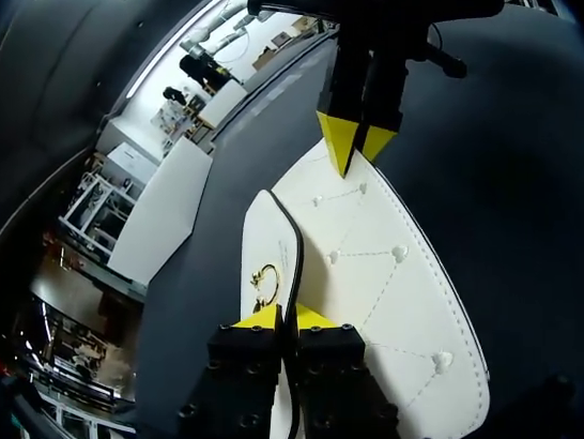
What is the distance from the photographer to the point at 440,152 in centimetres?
16.5

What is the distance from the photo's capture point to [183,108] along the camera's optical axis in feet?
14.86

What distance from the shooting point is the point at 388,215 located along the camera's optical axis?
0.11m

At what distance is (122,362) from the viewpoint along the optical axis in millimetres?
2314

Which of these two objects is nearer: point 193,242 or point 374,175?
point 374,175

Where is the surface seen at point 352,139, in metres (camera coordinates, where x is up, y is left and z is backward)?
(0.050, -0.038, -0.132)

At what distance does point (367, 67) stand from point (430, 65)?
0.25m

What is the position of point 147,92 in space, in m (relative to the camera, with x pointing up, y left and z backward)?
(3.145, 3.488, -4.048)

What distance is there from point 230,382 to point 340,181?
13.3 centimetres

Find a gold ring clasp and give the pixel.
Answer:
(266, 284)

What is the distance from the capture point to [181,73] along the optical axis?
402.7 cm

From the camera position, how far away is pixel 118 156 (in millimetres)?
3540

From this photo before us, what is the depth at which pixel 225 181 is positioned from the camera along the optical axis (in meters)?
0.52

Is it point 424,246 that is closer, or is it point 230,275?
point 424,246

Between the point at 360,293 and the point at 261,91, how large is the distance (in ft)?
4.06

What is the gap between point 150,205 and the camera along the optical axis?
42.5cm

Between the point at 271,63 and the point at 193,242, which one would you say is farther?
the point at 271,63

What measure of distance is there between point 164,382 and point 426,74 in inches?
24.25
